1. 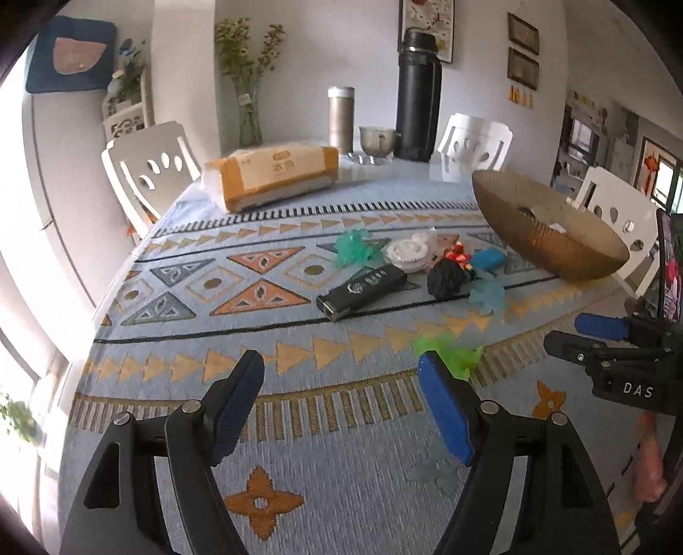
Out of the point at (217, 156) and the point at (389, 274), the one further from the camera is the point at (217, 156).
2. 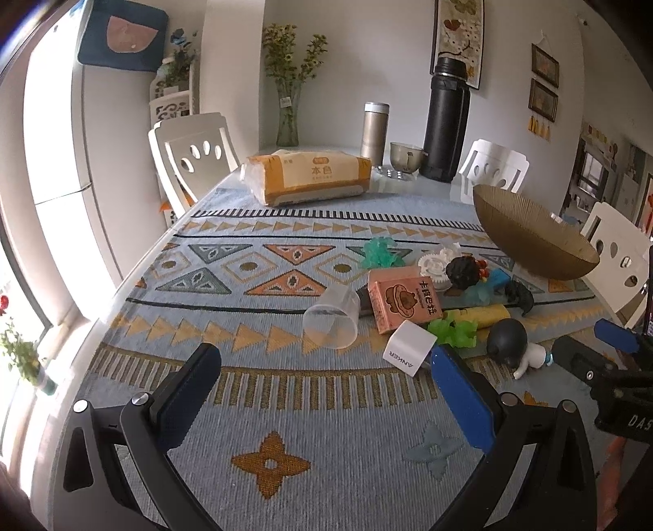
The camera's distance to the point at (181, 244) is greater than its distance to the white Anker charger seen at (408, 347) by 12.8cm.
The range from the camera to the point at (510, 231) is 25.2cm.
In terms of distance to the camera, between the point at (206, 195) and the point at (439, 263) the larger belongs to the point at (206, 195).
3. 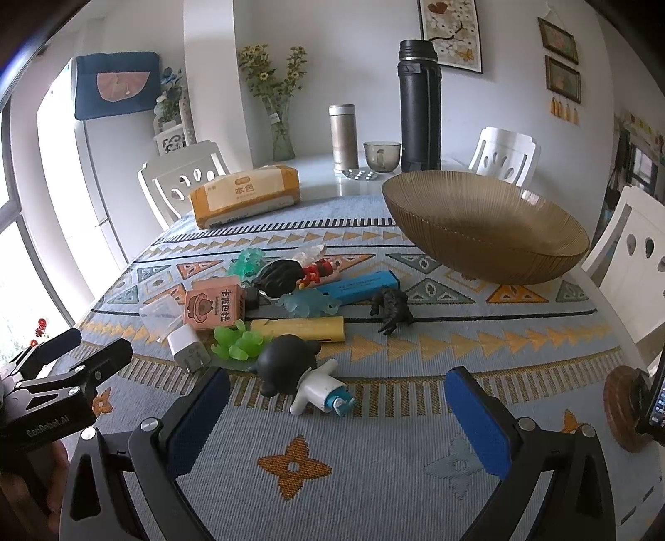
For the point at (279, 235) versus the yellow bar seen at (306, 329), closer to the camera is the yellow bar seen at (306, 329).
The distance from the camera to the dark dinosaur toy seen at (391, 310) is 19.3cm.
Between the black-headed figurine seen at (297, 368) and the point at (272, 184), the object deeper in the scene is the point at (272, 184).
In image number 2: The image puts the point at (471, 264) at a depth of 20.2cm.
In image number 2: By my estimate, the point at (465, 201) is 51.2cm from the camera.
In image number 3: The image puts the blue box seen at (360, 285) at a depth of 23.2cm.
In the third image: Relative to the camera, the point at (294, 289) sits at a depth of 20.7cm.
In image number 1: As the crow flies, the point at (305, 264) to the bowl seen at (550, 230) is 24.5cm.
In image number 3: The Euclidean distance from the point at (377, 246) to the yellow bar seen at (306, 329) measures 15.9cm.
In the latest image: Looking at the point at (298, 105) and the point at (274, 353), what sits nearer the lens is the point at (274, 353).
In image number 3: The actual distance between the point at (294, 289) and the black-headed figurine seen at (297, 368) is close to 7.6cm.
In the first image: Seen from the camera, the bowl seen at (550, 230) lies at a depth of 18.6cm.
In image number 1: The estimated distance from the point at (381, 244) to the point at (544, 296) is 19.4cm.
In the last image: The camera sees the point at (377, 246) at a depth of 30.9cm.
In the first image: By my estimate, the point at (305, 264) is 25.2cm from the camera.
